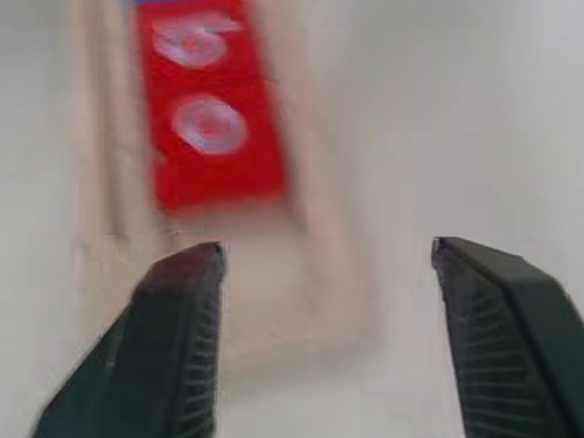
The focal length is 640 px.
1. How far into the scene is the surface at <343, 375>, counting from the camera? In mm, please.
145
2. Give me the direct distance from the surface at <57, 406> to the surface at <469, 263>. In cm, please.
5.3
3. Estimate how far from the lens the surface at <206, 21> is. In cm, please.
18.0
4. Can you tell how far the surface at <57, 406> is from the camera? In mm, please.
64
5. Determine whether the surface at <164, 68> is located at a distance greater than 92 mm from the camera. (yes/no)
yes
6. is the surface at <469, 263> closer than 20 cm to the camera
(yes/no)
yes
